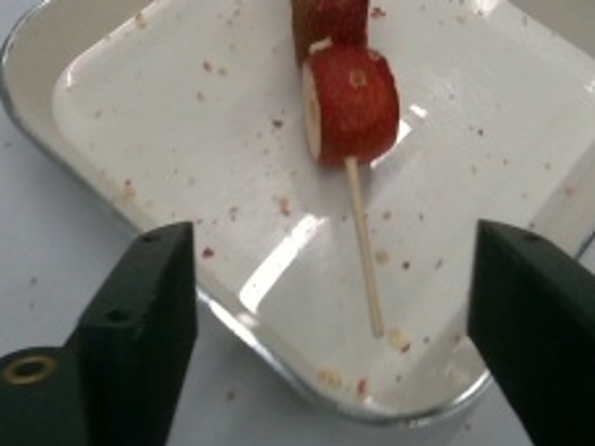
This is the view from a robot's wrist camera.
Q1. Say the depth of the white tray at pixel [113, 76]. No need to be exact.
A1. About 7 inches

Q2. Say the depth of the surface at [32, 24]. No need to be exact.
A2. About 6 inches

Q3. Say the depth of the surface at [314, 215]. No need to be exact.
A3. About 6 inches

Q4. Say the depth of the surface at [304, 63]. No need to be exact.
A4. About 6 inches

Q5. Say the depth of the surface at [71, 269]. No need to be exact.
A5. About 6 inches

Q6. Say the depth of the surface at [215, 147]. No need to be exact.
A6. About 6 inches

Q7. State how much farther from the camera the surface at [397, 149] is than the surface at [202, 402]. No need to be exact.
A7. About 1 inch

